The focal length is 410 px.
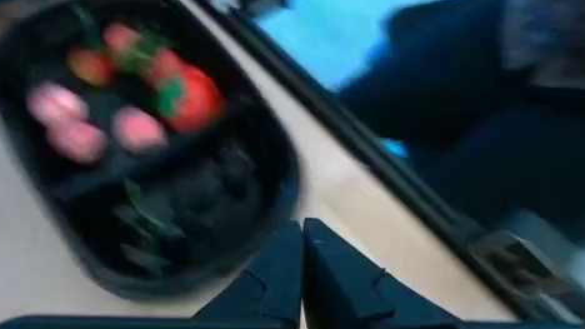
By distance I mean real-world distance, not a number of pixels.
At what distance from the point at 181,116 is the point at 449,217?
220 mm

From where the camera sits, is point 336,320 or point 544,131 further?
point 544,131

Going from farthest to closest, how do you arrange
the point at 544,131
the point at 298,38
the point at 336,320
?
the point at 298,38, the point at 544,131, the point at 336,320

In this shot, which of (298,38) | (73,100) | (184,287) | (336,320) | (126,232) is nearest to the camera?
(336,320)

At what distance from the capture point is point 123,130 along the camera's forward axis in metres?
0.274

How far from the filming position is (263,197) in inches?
11.49

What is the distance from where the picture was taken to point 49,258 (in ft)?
0.839

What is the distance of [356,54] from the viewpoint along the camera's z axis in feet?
4.923

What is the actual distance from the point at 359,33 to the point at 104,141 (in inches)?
55.58

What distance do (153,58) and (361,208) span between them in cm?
19.9

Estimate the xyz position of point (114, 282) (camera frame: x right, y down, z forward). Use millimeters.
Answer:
(-96, 63, 211)

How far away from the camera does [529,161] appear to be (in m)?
0.600

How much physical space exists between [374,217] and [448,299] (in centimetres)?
7.8

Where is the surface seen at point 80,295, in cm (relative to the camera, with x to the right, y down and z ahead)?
(-13.7, 8.5, 25.0)

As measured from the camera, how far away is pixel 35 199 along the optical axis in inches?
10.63

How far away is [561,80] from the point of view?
23.16 inches

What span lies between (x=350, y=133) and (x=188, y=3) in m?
0.192

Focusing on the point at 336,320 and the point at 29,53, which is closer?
the point at 336,320

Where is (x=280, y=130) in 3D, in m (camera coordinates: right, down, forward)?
(-0.009, -0.023, 0.281)

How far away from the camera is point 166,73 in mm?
296

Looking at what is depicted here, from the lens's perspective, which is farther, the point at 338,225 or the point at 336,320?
the point at 338,225

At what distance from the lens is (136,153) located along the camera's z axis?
0.270 m

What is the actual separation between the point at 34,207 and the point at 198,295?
13.0 cm
